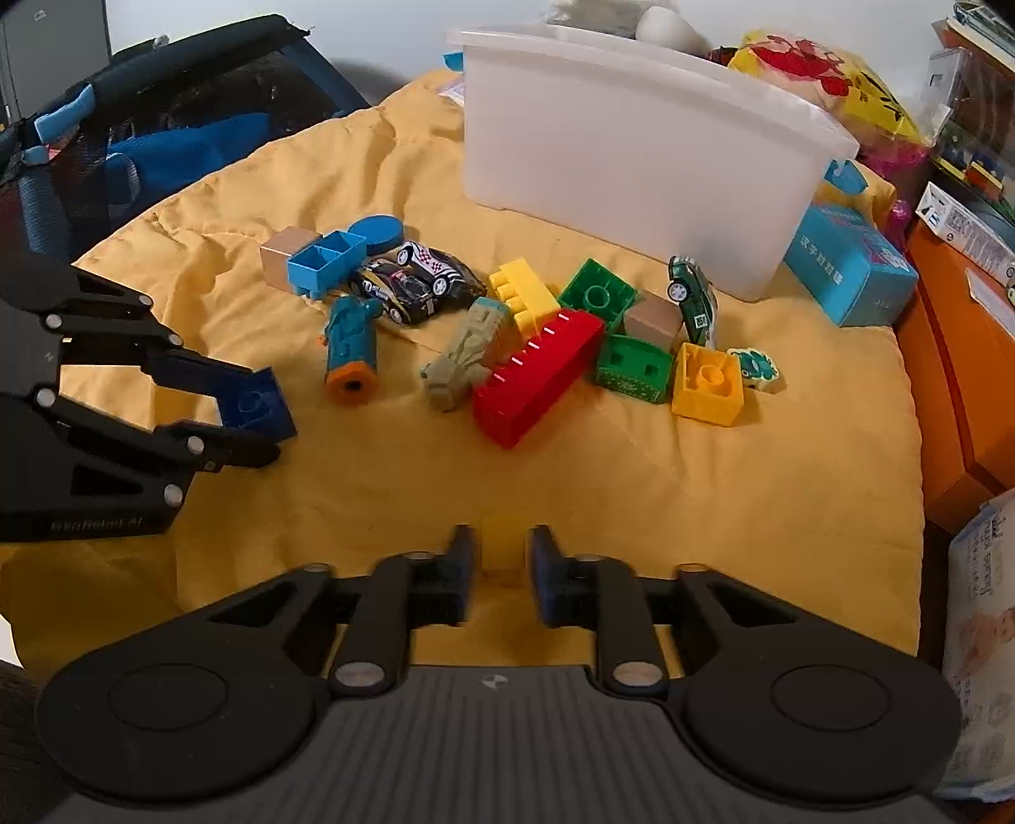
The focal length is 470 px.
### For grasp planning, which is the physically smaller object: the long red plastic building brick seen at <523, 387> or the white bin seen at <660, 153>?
the long red plastic building brick

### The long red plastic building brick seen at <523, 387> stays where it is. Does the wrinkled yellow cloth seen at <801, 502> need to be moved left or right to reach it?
left

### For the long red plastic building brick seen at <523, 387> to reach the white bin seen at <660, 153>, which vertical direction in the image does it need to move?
up

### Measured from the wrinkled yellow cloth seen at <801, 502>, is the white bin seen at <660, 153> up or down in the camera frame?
up

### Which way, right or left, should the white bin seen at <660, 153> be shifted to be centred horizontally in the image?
left

